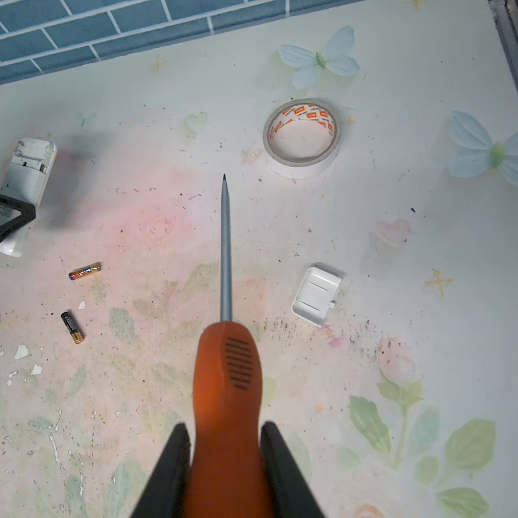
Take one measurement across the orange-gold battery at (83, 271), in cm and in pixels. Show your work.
Actual span ≈ 4.7 cm
Endpoints: (68, 277), (101, 265)
Span in pixels = √((101 − 68)² + (277 − 265)²) = 35 px
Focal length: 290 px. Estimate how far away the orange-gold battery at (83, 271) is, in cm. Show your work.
Depth = focal length × actual span / span in pixels = 290 × 4.7 / 35 = 38.9 cm
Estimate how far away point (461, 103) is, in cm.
34.9
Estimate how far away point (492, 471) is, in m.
0.256
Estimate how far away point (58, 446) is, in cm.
34.6
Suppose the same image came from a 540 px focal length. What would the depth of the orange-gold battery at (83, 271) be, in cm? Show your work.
Depth = focal length × actual span / span in pixels = 540 × 4.7 / 35 = 72.5 cm
